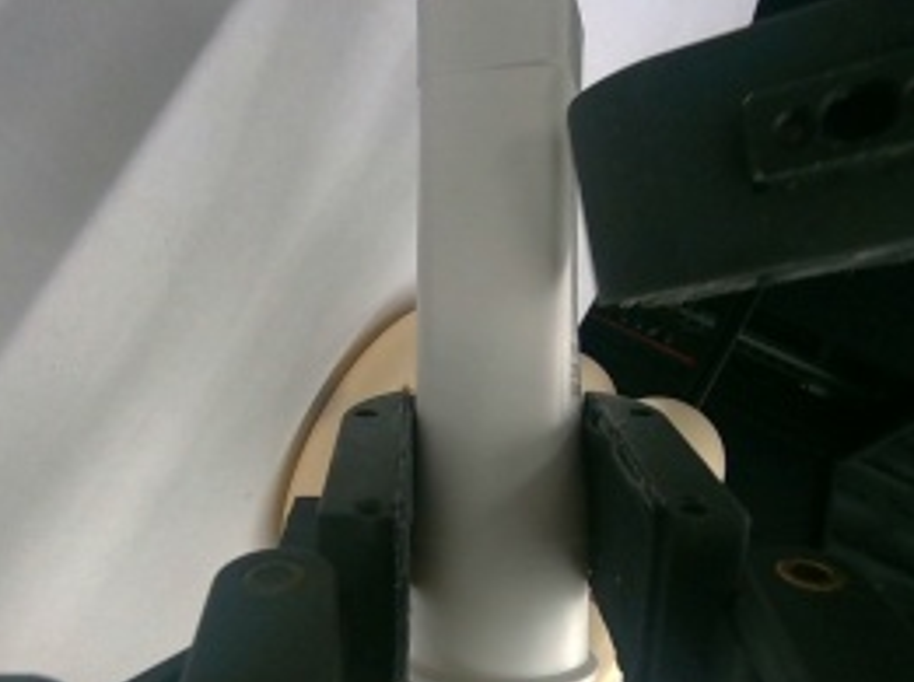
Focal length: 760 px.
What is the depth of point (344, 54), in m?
0.14
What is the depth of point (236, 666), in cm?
5.3
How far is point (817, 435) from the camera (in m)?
1.90
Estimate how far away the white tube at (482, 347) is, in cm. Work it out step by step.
Actual size ≈ 1.7 cm
Opposite edges: (418, 347), (576, 347)
Apparent size = 576 − 418 = 158 px
Distance = focal length × actual size / apparent size = 760 × 1.7 / 158 = 8.2 cm
